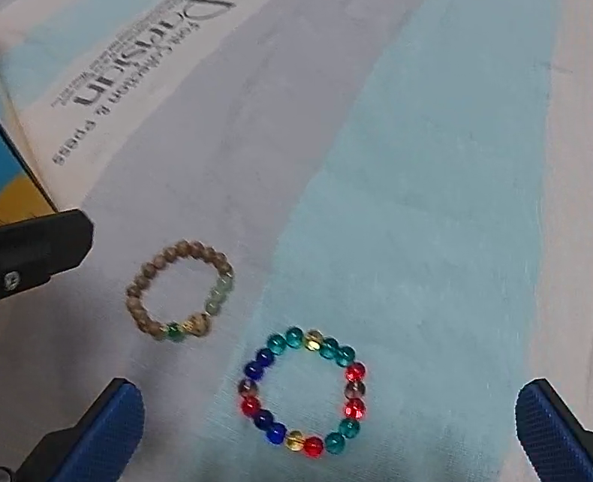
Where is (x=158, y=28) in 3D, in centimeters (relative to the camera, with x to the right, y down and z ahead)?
(-14.8, -22.1, 43.3)

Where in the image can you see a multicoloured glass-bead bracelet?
[303, 393]

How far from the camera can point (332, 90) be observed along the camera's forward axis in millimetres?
346

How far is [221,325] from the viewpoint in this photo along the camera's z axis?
240 millimetres

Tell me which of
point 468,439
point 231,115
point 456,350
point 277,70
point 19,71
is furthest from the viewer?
point 19,71

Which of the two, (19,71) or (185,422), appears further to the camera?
(19,71)

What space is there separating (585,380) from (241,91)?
0.313 metres

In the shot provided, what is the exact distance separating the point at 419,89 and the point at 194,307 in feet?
0.780

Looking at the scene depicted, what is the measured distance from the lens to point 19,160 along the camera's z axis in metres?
0.234

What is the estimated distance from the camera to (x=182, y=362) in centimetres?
23.0

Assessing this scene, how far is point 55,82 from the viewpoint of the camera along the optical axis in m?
0.396

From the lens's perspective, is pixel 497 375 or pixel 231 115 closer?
pixel 497 375

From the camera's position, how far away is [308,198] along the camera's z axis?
0.286 meters

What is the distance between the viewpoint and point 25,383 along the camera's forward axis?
0.226m

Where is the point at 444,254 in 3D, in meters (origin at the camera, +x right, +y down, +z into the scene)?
(0.085, 0.008, 0.256)

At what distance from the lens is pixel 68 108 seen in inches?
14.41

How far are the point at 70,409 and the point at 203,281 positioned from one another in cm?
10.6

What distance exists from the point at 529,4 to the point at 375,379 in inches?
17.74
